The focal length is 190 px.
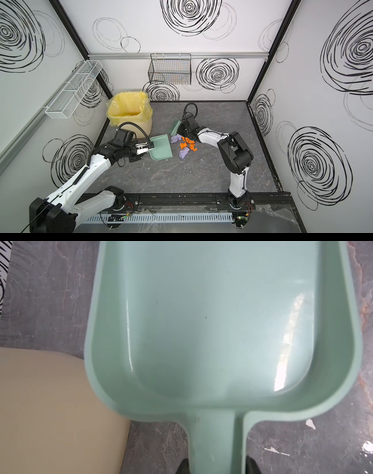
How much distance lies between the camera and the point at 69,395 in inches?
8.47

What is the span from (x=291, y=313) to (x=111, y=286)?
4.33 inches

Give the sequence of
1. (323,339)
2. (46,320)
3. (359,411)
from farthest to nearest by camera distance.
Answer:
1. (46,320)
2. (359,411)
3. (323,339)

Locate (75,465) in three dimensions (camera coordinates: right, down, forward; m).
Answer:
(-0.106, 0.099, 0.213)

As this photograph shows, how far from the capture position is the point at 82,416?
21.8 centimetres

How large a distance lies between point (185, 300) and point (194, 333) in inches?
0.80

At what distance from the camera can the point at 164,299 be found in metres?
0.128

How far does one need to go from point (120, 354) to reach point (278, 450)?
176 millimetres

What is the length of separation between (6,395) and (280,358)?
8.13 inches

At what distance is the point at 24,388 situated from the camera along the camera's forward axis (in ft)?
0.619

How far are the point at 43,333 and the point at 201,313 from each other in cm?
36.3

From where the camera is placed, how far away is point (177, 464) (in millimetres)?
249

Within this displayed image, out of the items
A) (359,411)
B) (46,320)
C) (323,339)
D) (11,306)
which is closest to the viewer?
(323,339)

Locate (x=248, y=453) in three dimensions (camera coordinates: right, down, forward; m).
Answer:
(0.070, 0.099, 0.204)

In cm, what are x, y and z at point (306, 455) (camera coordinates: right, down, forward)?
(12.1, 9.2, 17.5)

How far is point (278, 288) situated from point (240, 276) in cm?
2.4

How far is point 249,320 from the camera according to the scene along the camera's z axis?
0.112 metres

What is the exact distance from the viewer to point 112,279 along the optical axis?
0.128 m

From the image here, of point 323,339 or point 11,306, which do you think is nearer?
point 323,339

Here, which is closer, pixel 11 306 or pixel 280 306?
pixel 280 306

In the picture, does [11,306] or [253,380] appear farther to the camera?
[11,306]

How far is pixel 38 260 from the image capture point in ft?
1.273

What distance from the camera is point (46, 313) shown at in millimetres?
377
